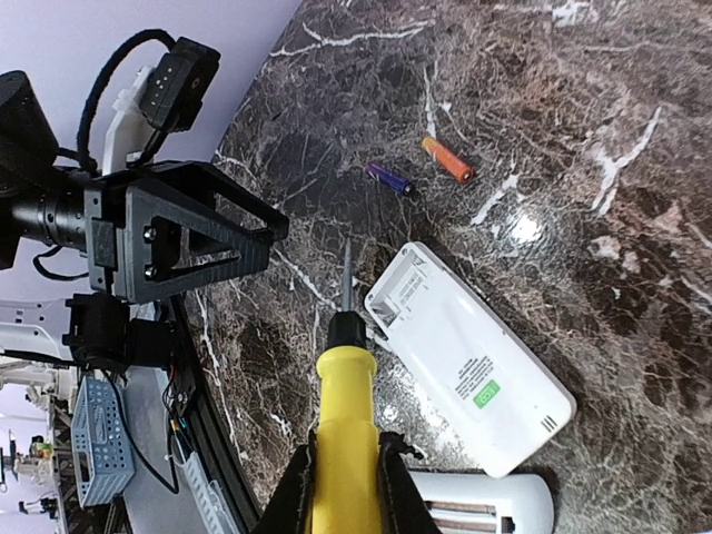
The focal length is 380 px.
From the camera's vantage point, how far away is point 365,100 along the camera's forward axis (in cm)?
30.2

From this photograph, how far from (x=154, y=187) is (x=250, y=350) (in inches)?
8.26

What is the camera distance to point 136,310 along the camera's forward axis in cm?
61.6

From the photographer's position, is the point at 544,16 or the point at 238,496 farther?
the point at 238,496

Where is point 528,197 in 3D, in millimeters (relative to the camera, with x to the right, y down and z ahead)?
(100, -38, 189)

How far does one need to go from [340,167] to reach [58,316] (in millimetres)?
356

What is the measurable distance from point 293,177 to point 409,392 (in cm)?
22.7

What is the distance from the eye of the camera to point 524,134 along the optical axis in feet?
0.642

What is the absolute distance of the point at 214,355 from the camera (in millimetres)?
398

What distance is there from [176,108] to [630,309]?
0.251 m

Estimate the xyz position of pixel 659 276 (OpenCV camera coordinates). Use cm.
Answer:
(14.4, 0.4, 13.3)

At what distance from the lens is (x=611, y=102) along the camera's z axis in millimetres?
159

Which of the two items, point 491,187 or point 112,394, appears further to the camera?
point 112,394

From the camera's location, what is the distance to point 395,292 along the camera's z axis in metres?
0.223

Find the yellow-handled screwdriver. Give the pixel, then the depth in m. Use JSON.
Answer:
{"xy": [347, 413], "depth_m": 0.098}

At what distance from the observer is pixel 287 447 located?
28.5 cm

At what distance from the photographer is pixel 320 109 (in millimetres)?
345

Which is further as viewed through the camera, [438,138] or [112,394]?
[112,394]
